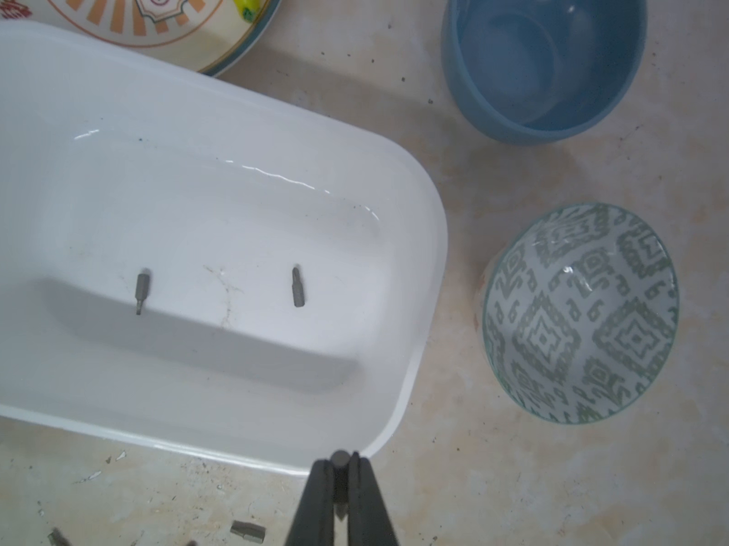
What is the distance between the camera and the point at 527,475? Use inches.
9.7 inches
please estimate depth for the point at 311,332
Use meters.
0.211 meters
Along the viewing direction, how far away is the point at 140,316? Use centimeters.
19.1 centimeters
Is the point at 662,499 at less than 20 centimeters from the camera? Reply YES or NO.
NO
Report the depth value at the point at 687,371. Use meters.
0.265 meters
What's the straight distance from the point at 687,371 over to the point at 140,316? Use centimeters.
41.8 centimeters
